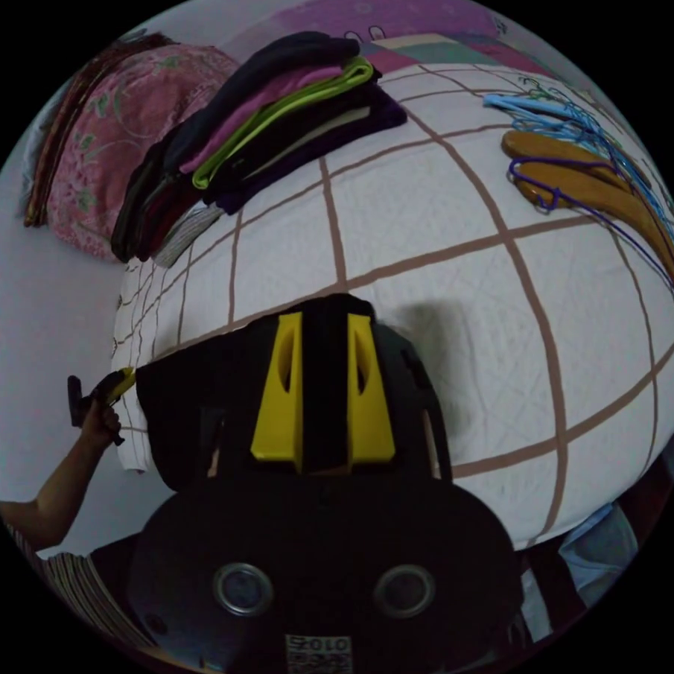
The distance from the camera to point <375, 301> comes out to 6.7 in.
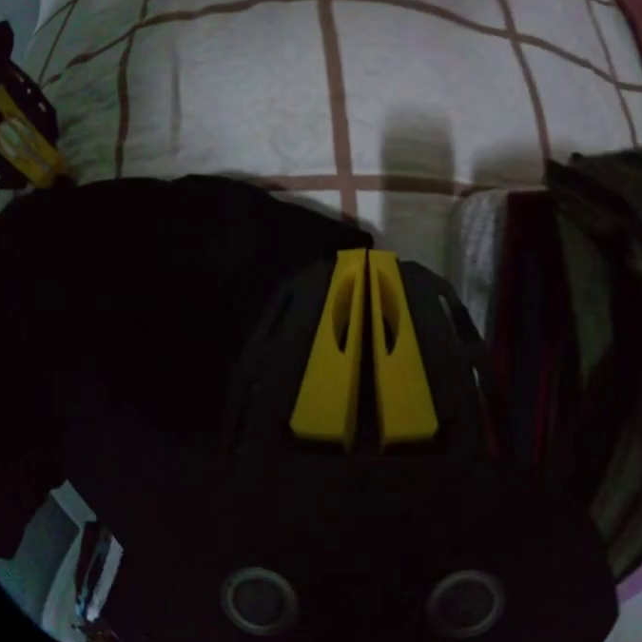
The distance from the camera to point <551, 128> comes out to 6.0 in.
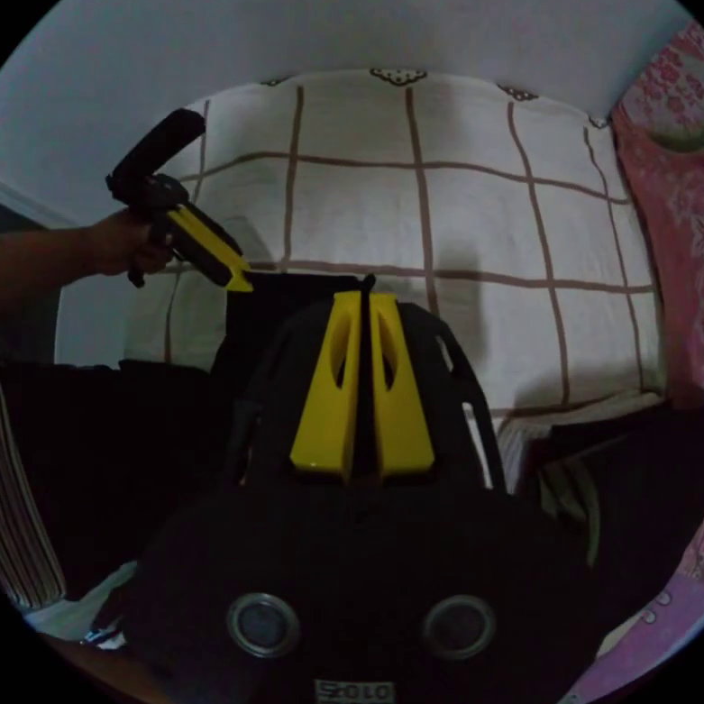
The distance from the camera to point <241, 165> comes out to 13.4 in.
